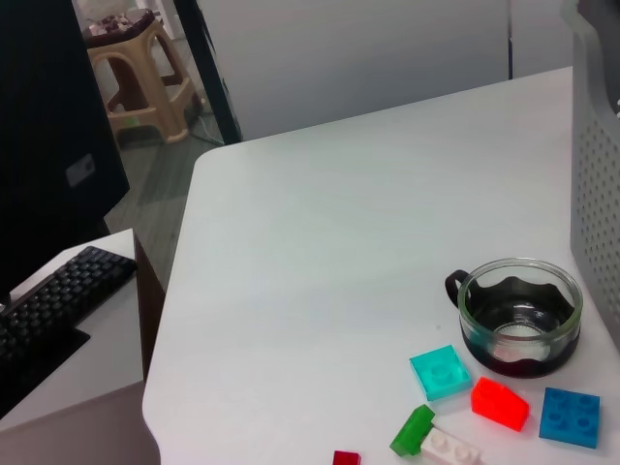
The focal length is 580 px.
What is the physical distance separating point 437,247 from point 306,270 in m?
0.116

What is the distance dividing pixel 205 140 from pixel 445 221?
1918 millimetres

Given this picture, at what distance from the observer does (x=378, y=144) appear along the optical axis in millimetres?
663

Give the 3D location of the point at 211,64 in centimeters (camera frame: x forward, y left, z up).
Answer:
(108.6, 19.1, 31.6)

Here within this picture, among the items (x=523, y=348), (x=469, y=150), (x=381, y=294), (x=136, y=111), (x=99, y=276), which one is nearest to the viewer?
(x=523, y=348)

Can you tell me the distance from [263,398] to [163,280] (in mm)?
1339

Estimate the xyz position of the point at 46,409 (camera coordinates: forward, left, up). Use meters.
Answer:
(0.738, 0.336, -0.216)

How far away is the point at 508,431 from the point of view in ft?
1.196

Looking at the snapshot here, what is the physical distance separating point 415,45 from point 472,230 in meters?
0.366

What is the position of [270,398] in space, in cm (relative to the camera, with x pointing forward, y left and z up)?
(42.4, 3.2, -11.7)

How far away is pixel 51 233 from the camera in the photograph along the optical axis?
79.7 cm

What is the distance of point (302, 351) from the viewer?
0.452m

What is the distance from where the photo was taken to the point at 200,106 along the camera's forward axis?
2592 mm

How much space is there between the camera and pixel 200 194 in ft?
2.174

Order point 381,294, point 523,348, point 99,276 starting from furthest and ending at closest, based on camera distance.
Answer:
point 99,276
point 381,294
point 523,348

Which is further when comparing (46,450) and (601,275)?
(46,450)

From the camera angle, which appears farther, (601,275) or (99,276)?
(99,276)

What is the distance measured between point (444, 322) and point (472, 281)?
5.1 centimetres

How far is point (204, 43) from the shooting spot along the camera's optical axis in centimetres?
105.0

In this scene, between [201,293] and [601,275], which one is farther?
[201,293]

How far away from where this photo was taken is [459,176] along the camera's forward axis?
0.580 m

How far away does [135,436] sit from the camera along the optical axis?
80.1 centimetres

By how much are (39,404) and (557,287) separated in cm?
64.2
